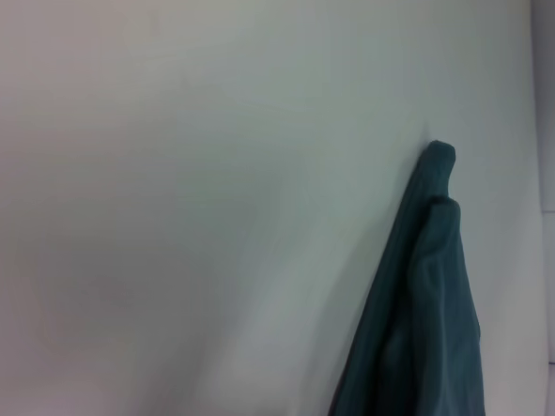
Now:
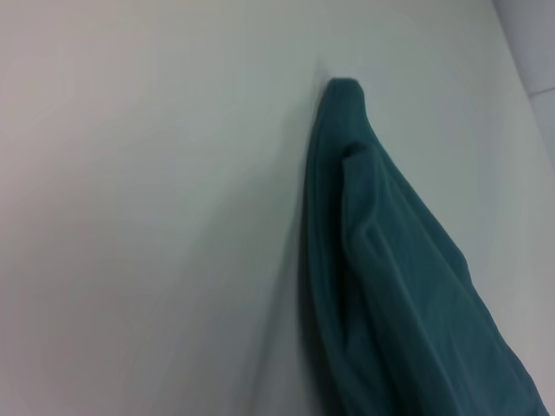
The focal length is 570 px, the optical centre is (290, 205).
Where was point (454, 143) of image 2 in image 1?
[487, 230]
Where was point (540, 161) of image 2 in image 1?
[537, 274]
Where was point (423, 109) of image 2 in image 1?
[474, 191]
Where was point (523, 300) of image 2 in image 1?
[501, 391]
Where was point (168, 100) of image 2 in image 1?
[338, 119]
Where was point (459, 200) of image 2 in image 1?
[480, 281]
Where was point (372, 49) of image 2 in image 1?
[455, 127]
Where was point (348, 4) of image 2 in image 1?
[449, 84]
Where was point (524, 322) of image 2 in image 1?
[498, 412]
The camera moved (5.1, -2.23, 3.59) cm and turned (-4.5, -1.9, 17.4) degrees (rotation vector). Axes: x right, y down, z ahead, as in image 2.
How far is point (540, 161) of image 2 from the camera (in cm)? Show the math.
Match in image 1: (537, 274)
Lens distortion: small
Corrected for the turn = (537, 274) rotated by (4.5, 1.9, -17.4) degrees = (562, 150)
Disparity in x = 562 - 540 = 22 px
Pixels from centre = 562 - 290 = 272 px
Depth = (focal length * move right - pixels from centre * move ahead) / disparity = (570 * 5.1 - 272 * 3.59) / 22 = (2907 - 976.48) / 22 = 1930.52 / 22 = 87.8 cm
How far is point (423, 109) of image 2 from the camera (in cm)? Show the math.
Match in image 1: (474, 191)
Lens distortion: small
Corrected for the turn = (474, 191) rotated by (4.5, 1.9, -17.4) degrees = (477, 88)
Disparity in x = 477 - 423 = 54 px
Pixels from centre = 477 - 290 = 187 px
Depth = (focal length * move right - pixels from centre * move ahead) / disparity = (570 * 5.1 - 187 * 3.59) / 54 = (2907 - 671.33) / 54 = 2235.67 / 54 = 41.4 cm
